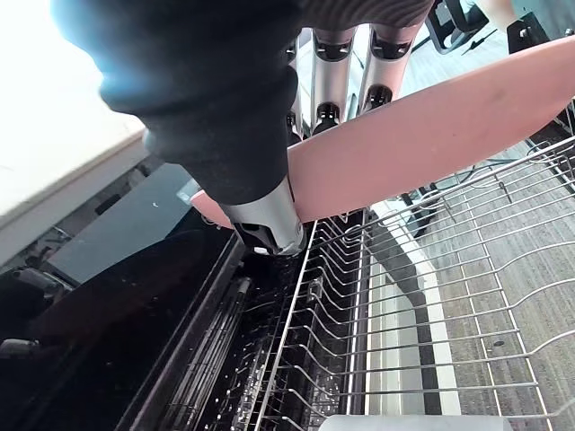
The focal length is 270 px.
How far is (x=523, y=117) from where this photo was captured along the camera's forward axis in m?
0.078

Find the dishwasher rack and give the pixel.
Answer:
[423,296]

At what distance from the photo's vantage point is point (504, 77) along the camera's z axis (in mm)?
73

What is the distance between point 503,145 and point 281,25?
8.3 cm

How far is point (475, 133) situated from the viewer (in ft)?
0.266

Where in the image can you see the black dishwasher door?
[117,305]

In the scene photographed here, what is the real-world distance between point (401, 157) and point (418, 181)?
0.48 inches

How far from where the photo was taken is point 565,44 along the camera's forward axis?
69mm

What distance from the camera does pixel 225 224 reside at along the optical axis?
0.088m

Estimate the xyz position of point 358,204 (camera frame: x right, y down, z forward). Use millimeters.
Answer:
(28, -8, 97)

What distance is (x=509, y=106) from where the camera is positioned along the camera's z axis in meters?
0.076

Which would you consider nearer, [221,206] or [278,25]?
[278,25]

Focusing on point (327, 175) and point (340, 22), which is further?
point (327, 175)

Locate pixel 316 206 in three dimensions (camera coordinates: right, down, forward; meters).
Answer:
(0.013, -0.007, 0.097)

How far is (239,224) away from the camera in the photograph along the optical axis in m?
0.075

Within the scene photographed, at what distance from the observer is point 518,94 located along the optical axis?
0.074m

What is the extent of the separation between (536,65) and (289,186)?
0.241 ft
